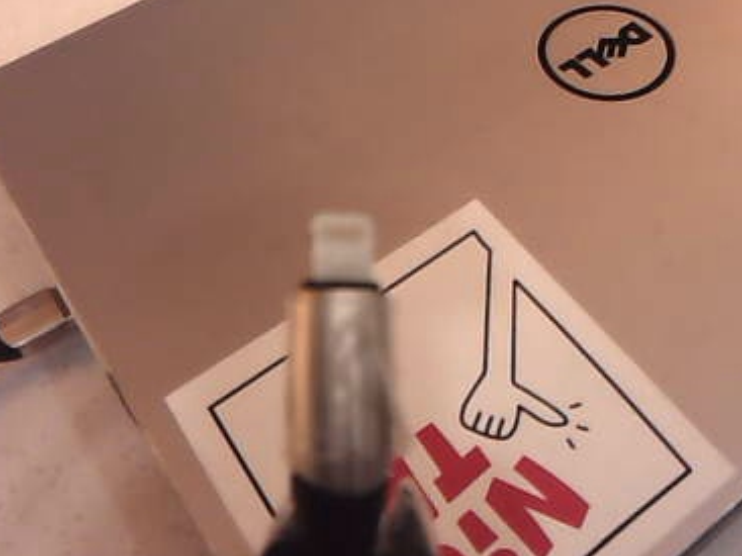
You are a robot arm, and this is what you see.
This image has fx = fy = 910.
Compared with the white sticker, is the laptop further right or left in the photo?
=> right
Does moving the gripper forward 20 cm result in the fingertips passing the white sticker?
=> yes
Is the laptop down or up from the white sticker, going by the image?
=> up
